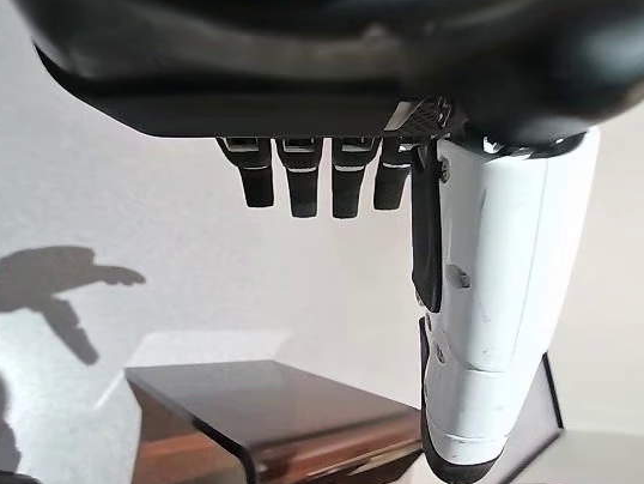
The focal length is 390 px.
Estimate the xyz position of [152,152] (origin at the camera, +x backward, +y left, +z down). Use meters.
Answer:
(-0.680, 0.293, -0.154)

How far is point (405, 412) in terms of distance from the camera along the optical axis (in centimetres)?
48.5

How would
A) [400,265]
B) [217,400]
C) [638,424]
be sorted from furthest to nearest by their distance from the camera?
[638,424] → [400,265] → [217,400]

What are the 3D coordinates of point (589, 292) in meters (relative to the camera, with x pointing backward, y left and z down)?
(-1.464, -1.014, 0.193)

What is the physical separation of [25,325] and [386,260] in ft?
2.532

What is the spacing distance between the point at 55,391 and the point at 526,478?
1459 mm

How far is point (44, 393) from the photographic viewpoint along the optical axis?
0.527 m

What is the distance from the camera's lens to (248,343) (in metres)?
0.739

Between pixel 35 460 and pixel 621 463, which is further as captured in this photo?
pixel 621 463

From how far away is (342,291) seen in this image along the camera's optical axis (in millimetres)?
920

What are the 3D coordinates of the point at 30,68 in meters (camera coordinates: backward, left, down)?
(-0.582, 0.431, -0.256)

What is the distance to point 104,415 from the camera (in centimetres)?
56.8

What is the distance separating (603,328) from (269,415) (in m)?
1.565

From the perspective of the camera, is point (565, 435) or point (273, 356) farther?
point (565, 435)

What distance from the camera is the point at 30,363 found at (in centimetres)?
52.3

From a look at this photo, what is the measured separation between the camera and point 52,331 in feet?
1.786

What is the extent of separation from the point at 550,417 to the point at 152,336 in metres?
1.708

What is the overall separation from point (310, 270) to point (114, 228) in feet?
1.302

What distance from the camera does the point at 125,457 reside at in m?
0.576

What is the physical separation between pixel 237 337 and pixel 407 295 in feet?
1.748

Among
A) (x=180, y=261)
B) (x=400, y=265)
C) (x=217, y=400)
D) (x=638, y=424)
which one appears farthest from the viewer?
(x=638, y=424)

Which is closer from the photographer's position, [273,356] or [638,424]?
[273,356]

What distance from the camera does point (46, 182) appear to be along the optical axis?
0.571 m
